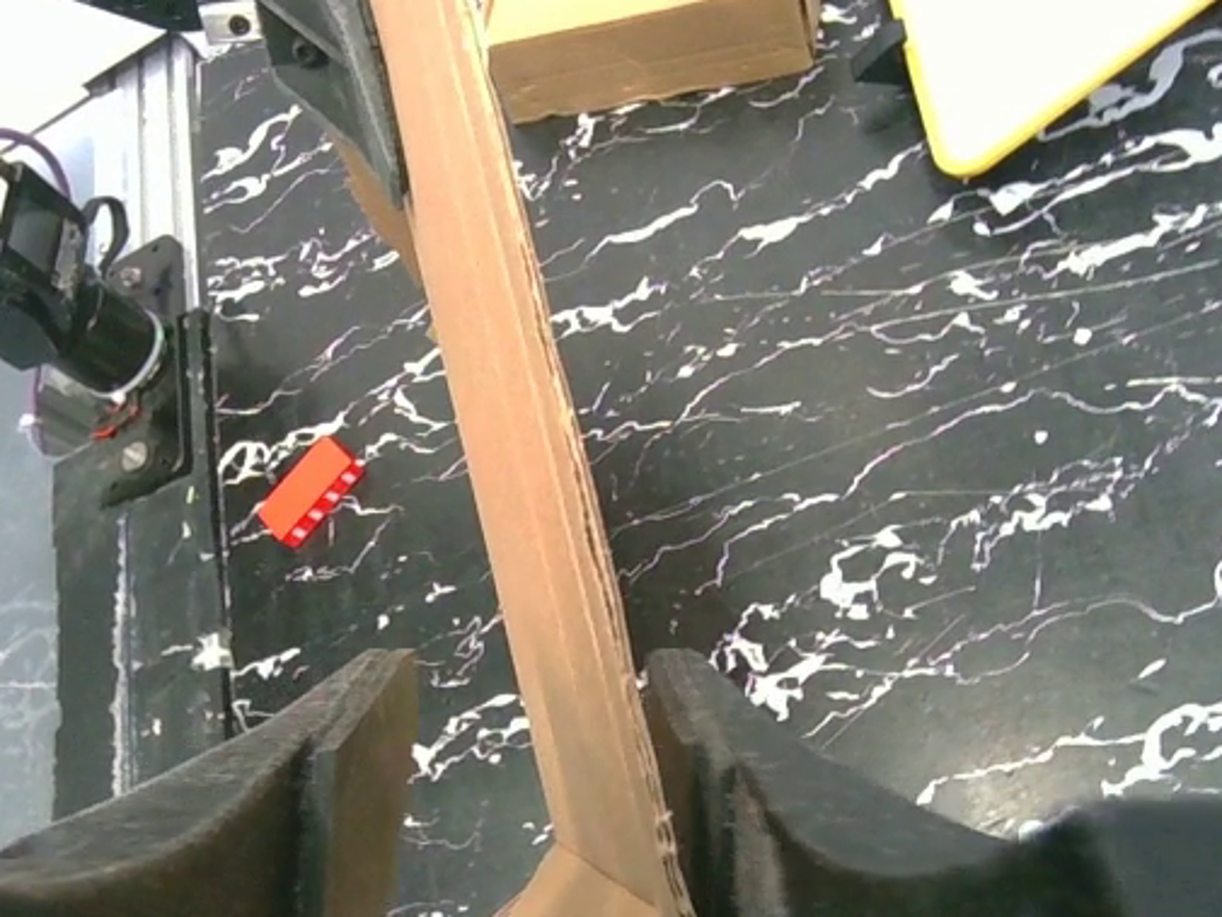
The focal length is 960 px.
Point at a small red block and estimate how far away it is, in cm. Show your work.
Pixel: (323, 477)
Edges: (272, 534), (345, 450)
Span in pixels = √((345 − 272)² + (534 − 450)²) = 111 px
True span ≈ 6.1 cm
Distance from the camera = focal length × true span ÷ span in pixels = 960 × 6.1 ÷ 111 = 52.8 cm
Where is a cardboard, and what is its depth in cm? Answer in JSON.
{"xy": [581, 42], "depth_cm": 51.0}
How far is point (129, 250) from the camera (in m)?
0.69
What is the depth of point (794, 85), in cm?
49.9
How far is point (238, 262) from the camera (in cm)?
62.8
